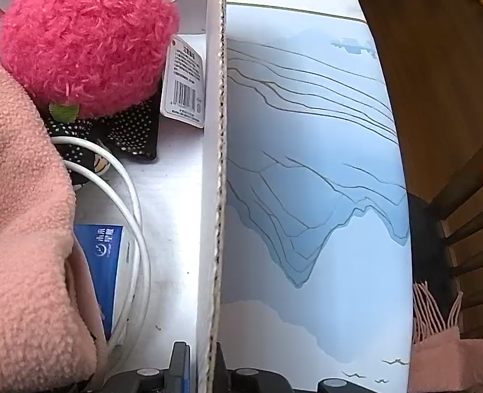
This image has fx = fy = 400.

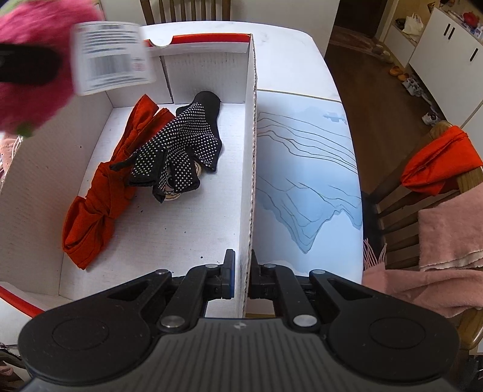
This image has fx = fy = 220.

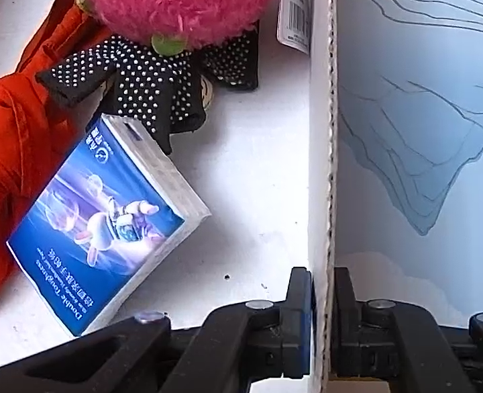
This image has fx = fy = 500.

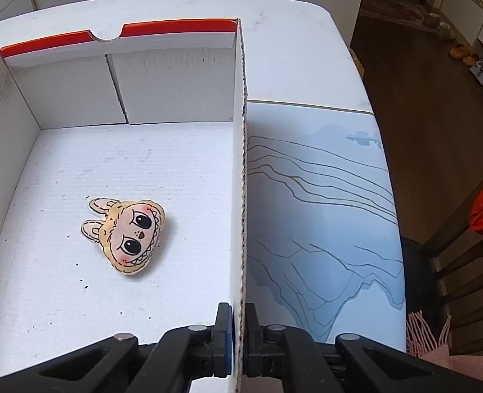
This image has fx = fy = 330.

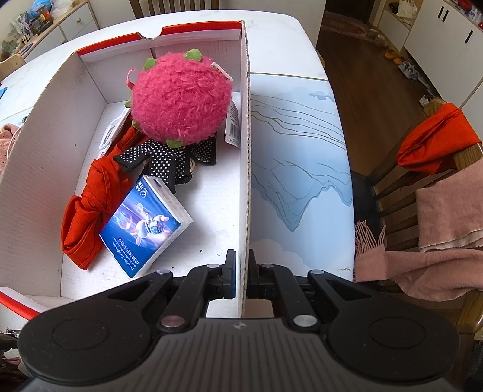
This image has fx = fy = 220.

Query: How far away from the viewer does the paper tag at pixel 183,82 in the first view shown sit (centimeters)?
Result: 18.9
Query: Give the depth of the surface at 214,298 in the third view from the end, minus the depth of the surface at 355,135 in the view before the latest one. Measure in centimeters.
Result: -8.5
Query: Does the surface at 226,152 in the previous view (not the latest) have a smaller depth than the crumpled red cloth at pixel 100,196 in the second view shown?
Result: no
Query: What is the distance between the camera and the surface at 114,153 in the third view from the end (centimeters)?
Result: 17.3
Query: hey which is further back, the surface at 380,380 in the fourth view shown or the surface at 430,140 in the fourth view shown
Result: surface at 430,140 in the fourth view shown
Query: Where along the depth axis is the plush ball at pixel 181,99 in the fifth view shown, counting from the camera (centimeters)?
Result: 15.6
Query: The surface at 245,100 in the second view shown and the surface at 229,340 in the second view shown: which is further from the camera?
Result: surface at 245,100 in the second view shown
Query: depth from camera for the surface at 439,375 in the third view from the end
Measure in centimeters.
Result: 6.5
